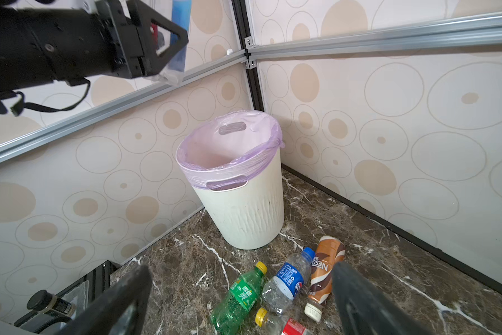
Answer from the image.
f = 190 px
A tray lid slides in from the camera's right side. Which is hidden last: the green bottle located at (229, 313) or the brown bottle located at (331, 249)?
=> the green bottle
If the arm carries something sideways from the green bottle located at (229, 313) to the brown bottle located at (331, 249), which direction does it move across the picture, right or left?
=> right
